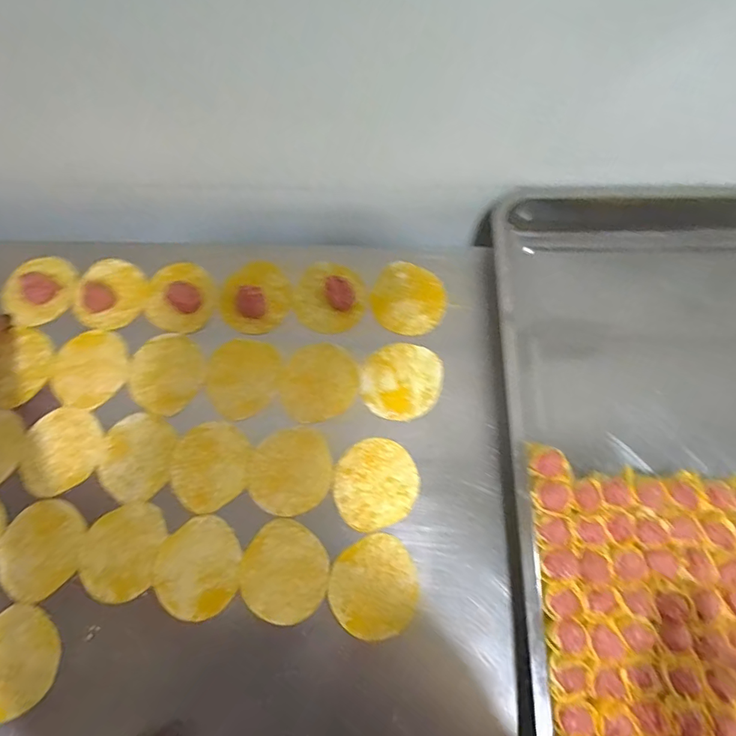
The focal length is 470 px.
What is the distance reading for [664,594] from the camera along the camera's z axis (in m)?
0.401

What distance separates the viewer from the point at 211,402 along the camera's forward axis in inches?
19.28

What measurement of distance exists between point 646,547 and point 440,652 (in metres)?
0.207

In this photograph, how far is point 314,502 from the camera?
459mm

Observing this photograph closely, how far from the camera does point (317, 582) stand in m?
0.436

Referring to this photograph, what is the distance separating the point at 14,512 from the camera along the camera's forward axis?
466mm

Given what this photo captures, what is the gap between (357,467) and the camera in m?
0.470

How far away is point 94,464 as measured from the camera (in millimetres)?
476

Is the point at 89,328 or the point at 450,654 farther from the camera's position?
the point at 89,328

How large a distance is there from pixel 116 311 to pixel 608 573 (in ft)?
1.842

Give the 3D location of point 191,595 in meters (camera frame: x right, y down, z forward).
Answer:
(-0.164, 0.210, 0.434)

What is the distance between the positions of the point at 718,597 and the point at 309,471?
0.376 meters

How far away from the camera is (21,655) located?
1.391 ft

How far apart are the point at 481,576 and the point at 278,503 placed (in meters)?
0.205

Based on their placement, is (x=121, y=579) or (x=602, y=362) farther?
(x=602, y=362)

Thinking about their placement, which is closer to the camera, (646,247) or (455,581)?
(455,581)

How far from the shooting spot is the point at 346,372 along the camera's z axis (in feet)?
1.634

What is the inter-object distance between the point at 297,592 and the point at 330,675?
0.249 ft

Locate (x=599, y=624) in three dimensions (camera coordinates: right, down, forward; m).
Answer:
(0.195, 0.216, 0.395)

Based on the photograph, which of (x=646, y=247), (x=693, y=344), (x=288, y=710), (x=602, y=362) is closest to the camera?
(x=288, y=710)

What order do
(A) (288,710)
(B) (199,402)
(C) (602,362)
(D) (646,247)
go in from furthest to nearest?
1. (C) (602,362)
2. (D) (646,247)
3. (B) (199,402)
4. (A) (288,710)

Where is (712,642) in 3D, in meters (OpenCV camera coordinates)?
(0.285, 0.228, 0.389)

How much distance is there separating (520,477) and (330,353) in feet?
0.751
